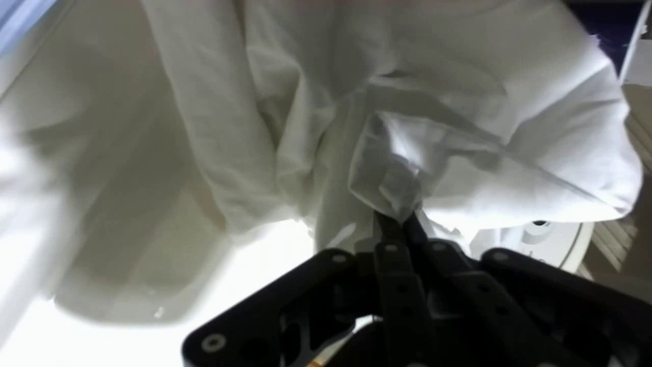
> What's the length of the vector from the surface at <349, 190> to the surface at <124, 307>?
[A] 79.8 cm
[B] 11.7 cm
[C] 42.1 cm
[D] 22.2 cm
[B] 11.7 cm
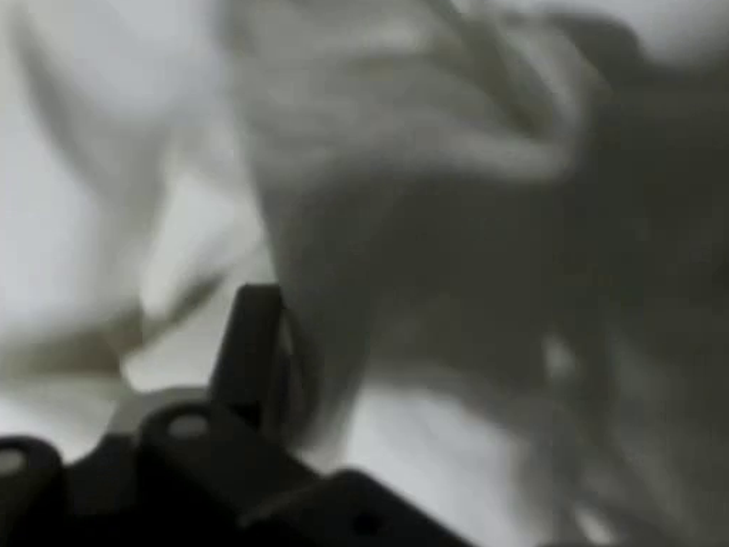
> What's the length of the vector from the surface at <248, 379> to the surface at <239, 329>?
1.4 cm
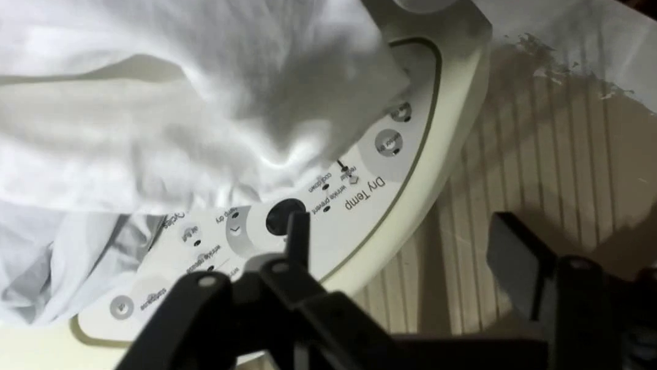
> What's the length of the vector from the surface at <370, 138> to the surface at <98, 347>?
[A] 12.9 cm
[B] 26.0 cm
[B] 26.0 cm
